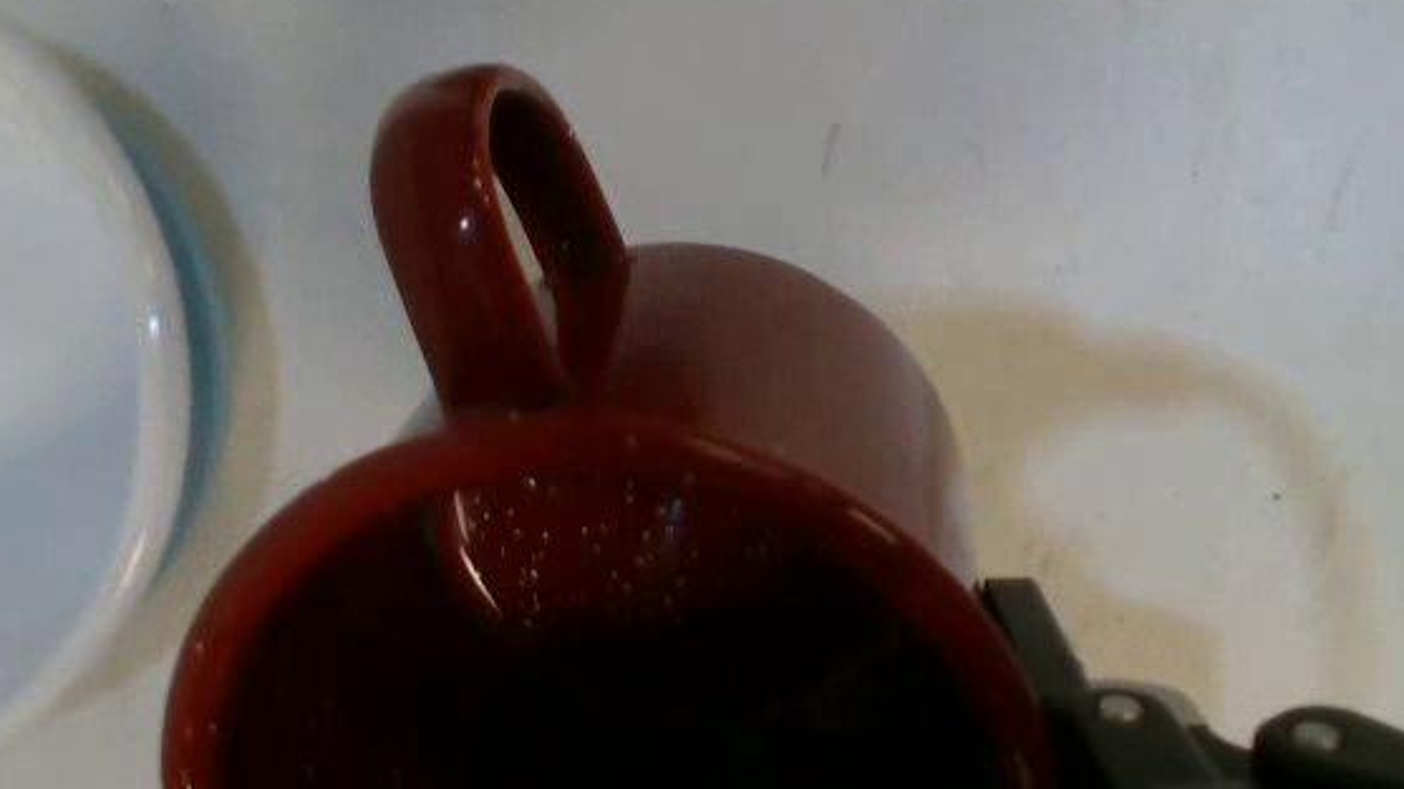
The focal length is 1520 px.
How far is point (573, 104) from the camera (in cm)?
30.2
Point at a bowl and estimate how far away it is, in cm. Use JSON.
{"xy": [21, 434], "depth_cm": 32.4}
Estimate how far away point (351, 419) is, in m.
0.315
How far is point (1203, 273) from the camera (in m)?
0.284
